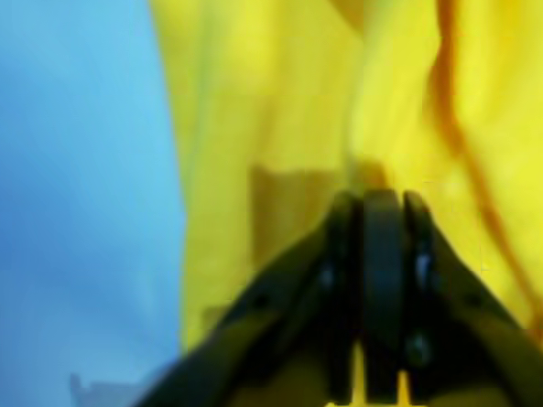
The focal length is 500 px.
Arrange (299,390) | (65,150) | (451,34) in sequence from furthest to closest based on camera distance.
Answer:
(65,150) → (451,34) → (299,390)

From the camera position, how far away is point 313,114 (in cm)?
14.2

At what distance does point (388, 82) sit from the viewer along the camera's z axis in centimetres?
13.1

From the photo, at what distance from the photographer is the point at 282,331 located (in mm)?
81

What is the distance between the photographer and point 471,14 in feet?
0.395

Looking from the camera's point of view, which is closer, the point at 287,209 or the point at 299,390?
the point at 299,390

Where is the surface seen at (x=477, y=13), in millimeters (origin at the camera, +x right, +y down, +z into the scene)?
(51, -47, 120)

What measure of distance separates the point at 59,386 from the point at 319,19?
0.497ft

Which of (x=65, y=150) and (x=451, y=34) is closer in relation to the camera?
(x=451, y=34)

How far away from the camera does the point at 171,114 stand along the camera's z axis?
0.153 m

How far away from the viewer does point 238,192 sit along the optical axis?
5.96 inches

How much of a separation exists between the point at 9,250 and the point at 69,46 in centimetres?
7.2

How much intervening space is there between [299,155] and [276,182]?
1.0 cm

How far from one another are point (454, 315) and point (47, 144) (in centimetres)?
14.0

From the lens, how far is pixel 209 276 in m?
0.159

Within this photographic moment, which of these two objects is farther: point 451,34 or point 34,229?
point 34,229

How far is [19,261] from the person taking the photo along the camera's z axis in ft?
0.608

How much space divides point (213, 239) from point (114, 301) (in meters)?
0.043

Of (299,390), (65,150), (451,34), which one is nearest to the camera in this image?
(299,390)

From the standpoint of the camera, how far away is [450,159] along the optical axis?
13.2 centimetres

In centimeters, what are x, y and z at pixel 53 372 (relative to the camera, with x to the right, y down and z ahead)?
(-7.5, 6.0, 18.8)

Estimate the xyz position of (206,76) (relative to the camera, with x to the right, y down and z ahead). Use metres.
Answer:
(-0.017, -0.034, 0.147)
